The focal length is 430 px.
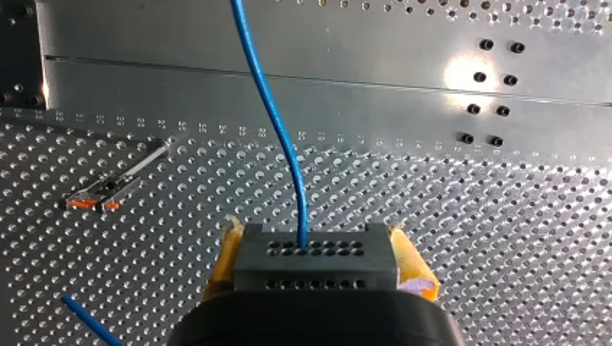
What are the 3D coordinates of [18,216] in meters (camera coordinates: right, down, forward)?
(-0.308, 0.034, 0.463)

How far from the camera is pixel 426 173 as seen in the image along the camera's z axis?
453 mm

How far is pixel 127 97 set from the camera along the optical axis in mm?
425

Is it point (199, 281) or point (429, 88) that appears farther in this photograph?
point (199, 281)

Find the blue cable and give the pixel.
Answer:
[272,114]

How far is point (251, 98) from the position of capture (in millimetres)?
427

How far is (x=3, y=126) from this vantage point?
0.433 meters

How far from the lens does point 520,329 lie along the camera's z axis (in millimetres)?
515

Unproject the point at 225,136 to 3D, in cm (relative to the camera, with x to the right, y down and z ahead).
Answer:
(-8.3, -4.9, 43.9)

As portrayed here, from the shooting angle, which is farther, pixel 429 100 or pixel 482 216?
pixel 482 216

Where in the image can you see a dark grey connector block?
(315, 264)

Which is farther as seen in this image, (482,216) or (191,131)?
(482,216)

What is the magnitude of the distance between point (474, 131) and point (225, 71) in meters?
0.254

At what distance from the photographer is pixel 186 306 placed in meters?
0.500

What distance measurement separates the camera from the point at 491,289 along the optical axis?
0.497m

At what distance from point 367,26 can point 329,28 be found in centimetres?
3.5

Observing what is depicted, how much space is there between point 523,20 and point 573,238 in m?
0.241

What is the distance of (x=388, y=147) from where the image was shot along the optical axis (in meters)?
0.444

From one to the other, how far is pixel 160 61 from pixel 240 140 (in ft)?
0.344
